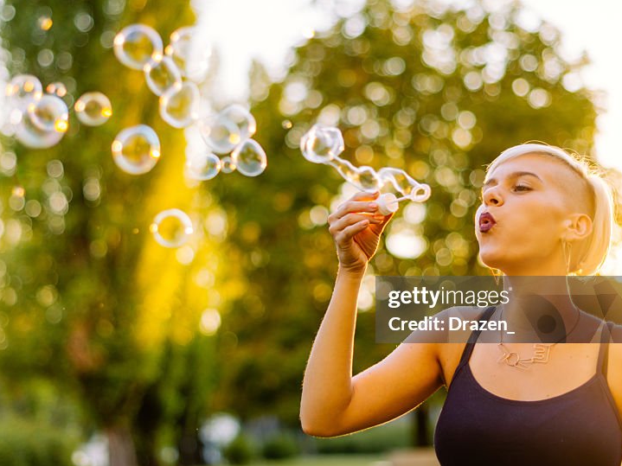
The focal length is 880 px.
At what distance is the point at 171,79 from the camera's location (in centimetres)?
591

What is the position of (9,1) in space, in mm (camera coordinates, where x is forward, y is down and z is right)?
(17321, -4652, -6059)

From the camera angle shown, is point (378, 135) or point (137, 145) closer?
point (137, 145)

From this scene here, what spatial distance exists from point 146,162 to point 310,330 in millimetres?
11555

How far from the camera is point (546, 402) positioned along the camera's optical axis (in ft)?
5.30

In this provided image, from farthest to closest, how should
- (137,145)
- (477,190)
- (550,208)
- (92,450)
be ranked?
1. (92,450)
2. (477,190)
3. (137,145)
4. (550,208)

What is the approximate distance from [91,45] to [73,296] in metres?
4.99

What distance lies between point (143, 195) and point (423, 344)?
1605 cm

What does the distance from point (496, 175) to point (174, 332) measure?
17.6 m

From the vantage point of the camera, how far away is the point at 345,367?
1.74 meters

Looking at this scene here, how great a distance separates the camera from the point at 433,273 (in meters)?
15.6

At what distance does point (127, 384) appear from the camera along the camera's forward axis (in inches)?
695

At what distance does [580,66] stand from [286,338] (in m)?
7.56

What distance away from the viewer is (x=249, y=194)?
17.1m

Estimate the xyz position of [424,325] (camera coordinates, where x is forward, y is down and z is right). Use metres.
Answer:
(1.86, 0.19, 0.24)

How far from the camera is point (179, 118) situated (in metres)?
5.72

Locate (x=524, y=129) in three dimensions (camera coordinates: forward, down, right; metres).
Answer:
(15.35, -1.81, 3.73)

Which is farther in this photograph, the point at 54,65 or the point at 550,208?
the point at 54,65

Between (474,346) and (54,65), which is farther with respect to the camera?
(54,65)

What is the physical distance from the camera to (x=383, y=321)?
4225mm

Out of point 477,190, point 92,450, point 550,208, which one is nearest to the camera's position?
point 550,208

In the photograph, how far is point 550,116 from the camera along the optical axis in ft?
50.1

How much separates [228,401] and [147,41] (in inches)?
620
